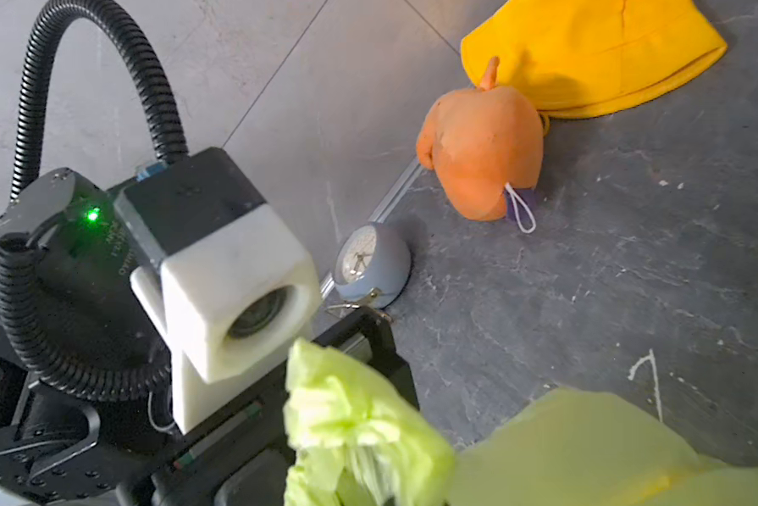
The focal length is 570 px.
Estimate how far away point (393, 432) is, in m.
0.091
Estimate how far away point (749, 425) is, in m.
0.344
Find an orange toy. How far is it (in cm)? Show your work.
Location: (480, 143)
Endpoints: (439, 181), (535, 109)
Span in the image = sqrt((535 - 439)**2 + (181 - 109)**2) = 120 px
Actual span ~ 10.3 cm
Depth = focal length * actual span / span in the image = 570 * 10.3 / 120 = 48.9 cm
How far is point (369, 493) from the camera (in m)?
0.097
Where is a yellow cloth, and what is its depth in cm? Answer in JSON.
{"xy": [599, 37], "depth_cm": 54.1}
